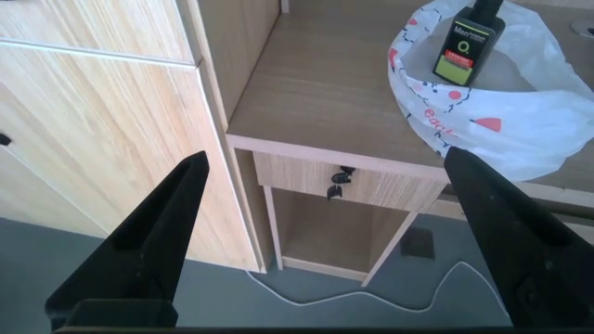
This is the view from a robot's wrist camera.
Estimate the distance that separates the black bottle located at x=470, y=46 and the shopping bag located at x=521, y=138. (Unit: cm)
Somewhere around 18.2 cm.
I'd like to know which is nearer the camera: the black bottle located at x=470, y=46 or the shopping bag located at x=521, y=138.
The shopping bag, I think.
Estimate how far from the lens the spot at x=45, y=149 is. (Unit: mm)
That's 574 mm.
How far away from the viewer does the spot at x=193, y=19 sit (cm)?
I'd estimate 30.9 cm.
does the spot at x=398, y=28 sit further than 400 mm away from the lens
Yes.
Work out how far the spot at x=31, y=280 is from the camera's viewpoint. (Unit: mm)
Its depth is about 929 mm.
